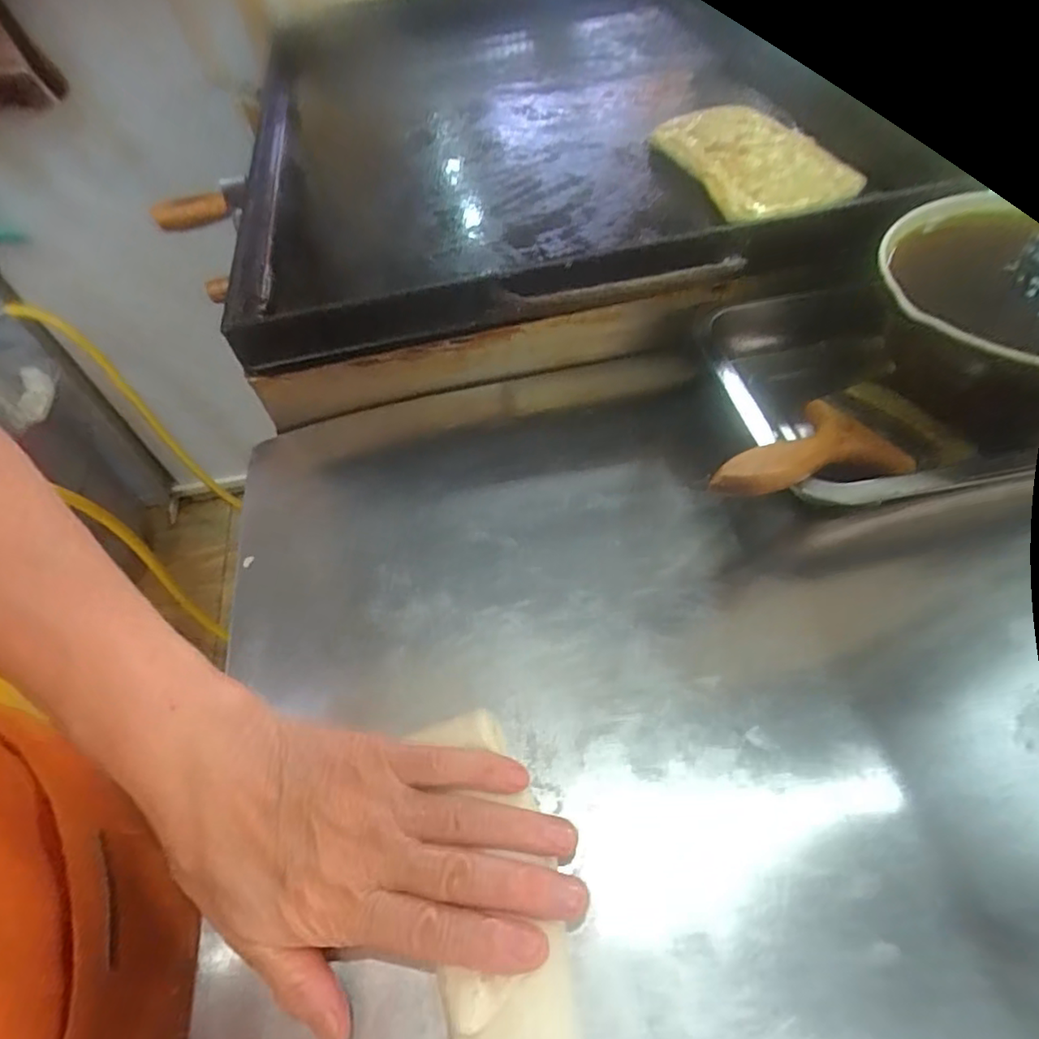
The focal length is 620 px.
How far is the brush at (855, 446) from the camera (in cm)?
33.1
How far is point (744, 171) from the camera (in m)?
0.46
